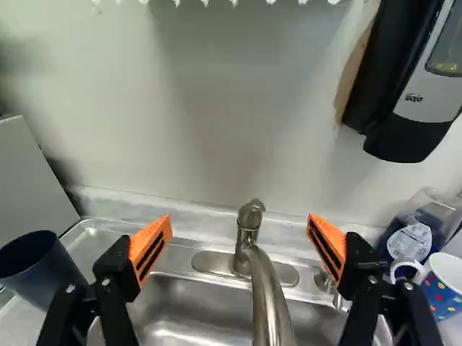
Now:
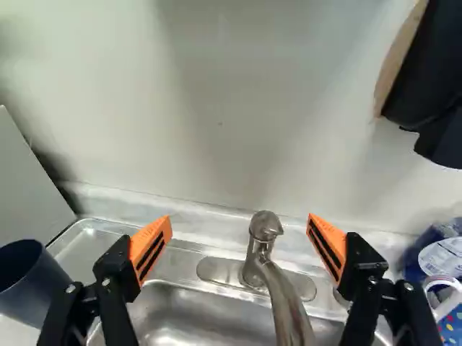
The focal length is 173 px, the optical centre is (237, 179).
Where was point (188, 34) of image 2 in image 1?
[183, 59]
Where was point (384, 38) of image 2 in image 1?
[337, 62]
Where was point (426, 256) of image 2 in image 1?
[393, 243]
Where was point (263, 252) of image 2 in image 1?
[249, 240]
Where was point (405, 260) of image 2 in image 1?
[377, 249]
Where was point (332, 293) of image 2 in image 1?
[313, 279]
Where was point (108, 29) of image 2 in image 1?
[117, 54]
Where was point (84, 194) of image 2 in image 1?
[88, 197]
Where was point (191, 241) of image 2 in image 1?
[187, 238]
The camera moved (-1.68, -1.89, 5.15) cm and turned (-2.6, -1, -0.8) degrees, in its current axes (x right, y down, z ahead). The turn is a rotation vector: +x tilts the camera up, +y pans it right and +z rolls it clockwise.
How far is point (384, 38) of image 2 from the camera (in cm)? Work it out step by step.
Match in image 1: (337, 62)
Lens distortion: too large to triangulate
Depth by eye ≈ 20.7 cm
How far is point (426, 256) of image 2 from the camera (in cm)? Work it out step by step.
Match in image 1: (393, 243)
Lens distortion: too large to triangulate
Depth by eye ≈ 31.2 cm
